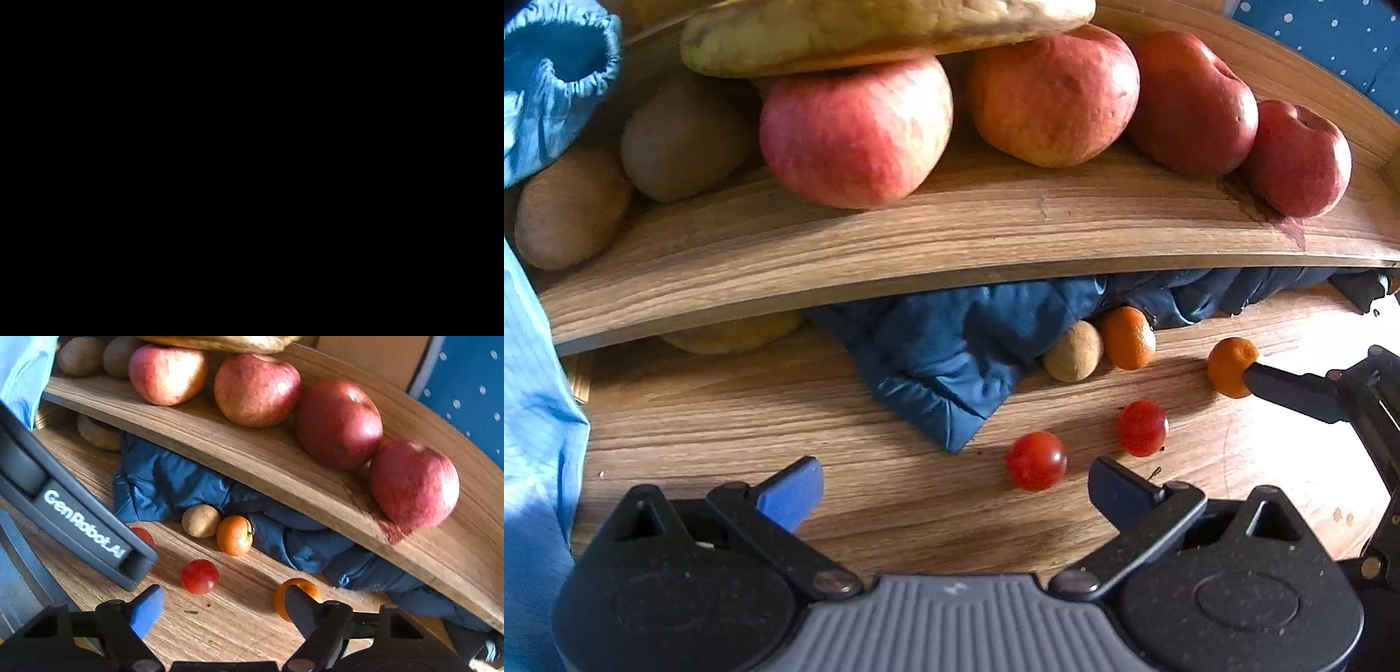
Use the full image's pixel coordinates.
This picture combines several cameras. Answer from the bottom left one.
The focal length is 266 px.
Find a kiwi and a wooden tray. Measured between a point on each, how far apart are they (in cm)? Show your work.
Kiwi: pixel (201, 521), depth ~ 19.7 cm
Wooden tray: pixel (256, 456), depth ~ 18.0 cm
Offset in the image plane ~ 6.0 cm
Depth offset = 19.7 - 18.0 = 1.7 cm
Straight-line distance = sqrt(offset in the image plane**2 + depth offset**2) = sqrt(6.0**2 + 1.7**2) = 6.2 cm
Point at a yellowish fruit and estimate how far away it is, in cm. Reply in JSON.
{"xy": [97, 433], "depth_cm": 24.6}
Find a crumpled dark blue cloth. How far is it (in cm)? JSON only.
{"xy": [168, 484], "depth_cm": 20.2}
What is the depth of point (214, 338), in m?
0.144
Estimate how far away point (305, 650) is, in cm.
6.4
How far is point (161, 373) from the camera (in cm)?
16.9
